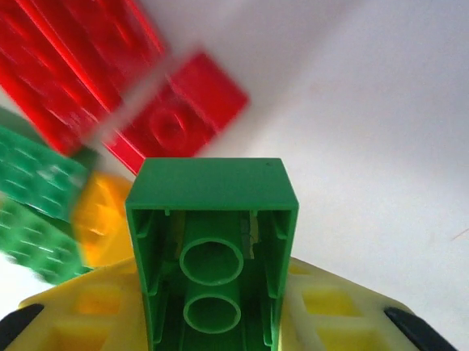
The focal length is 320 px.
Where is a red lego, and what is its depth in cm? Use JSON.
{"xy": [195, 105], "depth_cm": 12.3}
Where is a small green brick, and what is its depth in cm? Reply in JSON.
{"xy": [38, 241], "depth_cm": 15.2}
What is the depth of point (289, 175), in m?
0.15
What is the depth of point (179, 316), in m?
0.08
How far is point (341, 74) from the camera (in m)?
0.14
